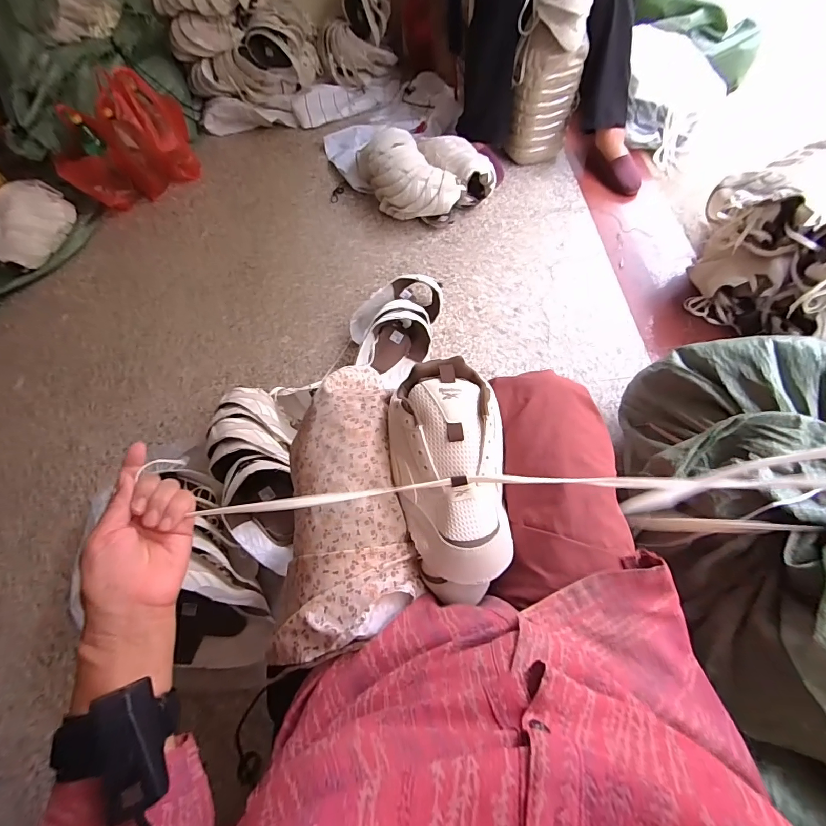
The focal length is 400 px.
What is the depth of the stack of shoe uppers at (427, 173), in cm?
116.4
